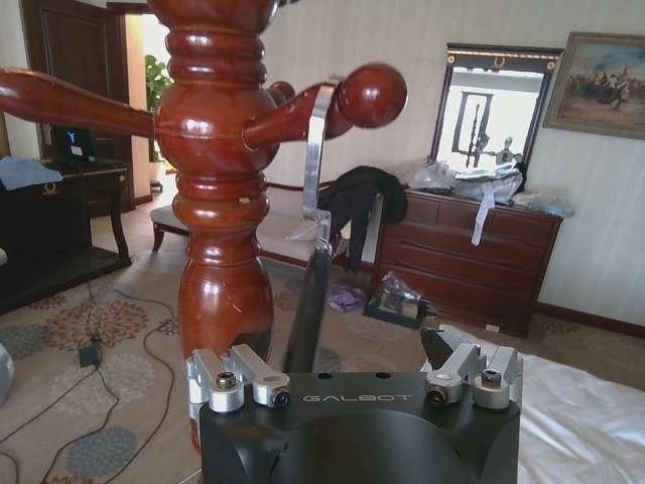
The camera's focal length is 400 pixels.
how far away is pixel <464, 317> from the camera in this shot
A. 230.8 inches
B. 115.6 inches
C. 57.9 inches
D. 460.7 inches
B. 115.6 inches
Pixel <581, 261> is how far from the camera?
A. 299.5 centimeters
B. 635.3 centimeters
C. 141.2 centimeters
A. 299.5 centimeters
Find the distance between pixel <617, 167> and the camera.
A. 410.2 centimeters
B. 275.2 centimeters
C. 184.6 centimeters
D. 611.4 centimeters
B. 275.2 centimeters
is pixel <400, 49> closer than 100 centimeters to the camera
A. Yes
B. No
B. No
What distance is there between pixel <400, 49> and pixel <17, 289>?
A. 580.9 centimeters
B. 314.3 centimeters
B. 314.3 centimeters
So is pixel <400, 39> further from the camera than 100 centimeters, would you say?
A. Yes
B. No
A. Yes
